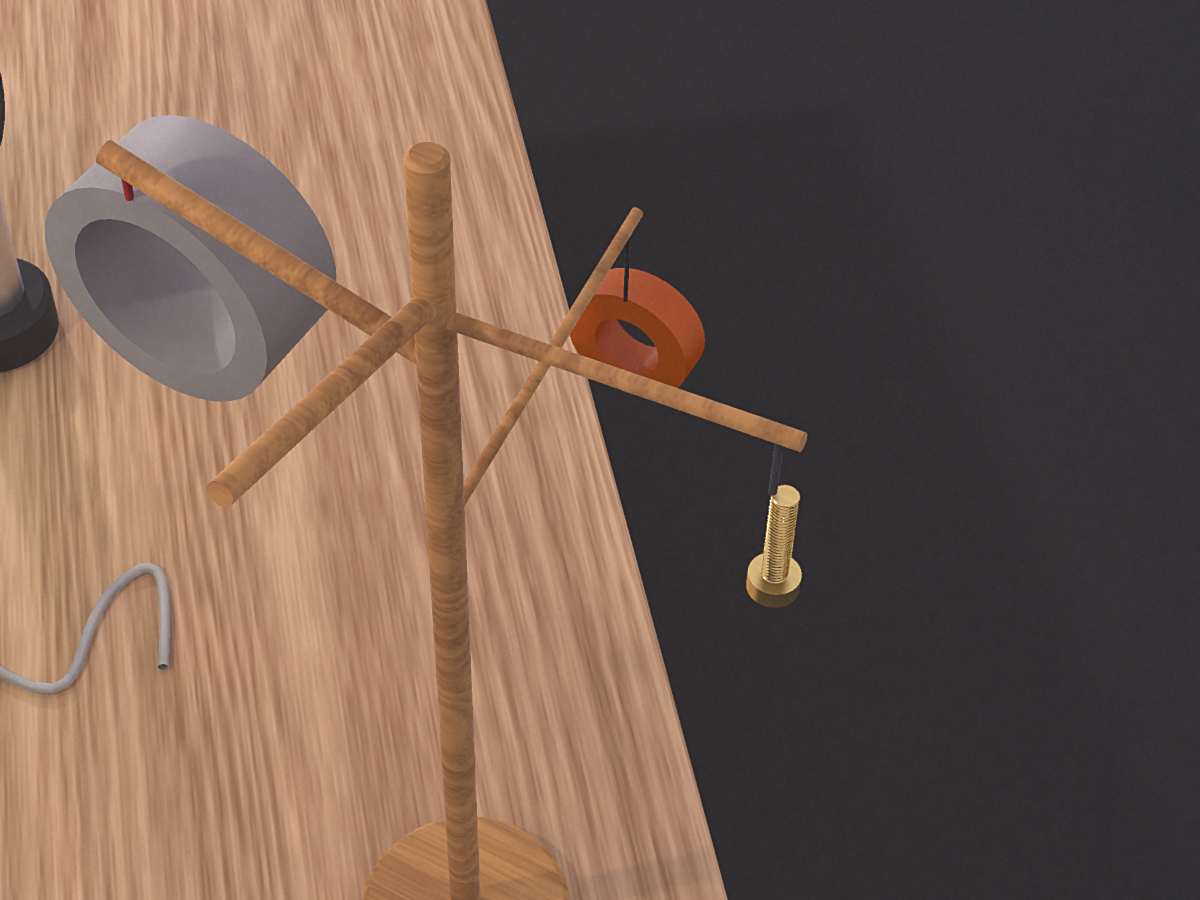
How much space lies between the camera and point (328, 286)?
2.473 feet

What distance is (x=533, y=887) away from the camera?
1.064 meters

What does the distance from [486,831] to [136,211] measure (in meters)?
0.431

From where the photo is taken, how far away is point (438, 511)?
0.808 metres

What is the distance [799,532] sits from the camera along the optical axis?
2.212m

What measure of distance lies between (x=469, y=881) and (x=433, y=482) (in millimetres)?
305

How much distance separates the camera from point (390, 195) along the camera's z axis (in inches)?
55.79

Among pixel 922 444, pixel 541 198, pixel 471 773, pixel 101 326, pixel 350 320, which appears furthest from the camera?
pixel 541 198

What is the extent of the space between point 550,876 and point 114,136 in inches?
25.77

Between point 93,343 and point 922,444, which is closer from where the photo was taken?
point 93,343

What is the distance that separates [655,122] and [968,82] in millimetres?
414

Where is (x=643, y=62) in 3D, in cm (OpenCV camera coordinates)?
(5.6, -50.0, 271.1)

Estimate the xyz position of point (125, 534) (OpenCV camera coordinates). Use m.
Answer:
(-0.276, 0.049, 1.223)

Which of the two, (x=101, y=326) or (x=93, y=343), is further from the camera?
(x=93, y=343)

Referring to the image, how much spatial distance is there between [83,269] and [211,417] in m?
0.454

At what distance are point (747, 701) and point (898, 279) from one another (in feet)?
2.061

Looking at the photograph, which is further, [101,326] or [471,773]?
[471,773]

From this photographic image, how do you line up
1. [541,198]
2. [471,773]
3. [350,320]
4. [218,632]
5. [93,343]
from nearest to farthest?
[350,320], [471,773], [218,632], [93,343], [541,198]

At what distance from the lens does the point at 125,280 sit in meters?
0.853

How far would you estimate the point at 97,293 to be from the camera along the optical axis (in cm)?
84.3

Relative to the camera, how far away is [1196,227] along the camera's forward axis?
8.308 ft

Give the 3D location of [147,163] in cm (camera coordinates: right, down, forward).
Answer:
(-16.5, -10.4, 76.4)

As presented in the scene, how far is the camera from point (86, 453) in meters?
1.263
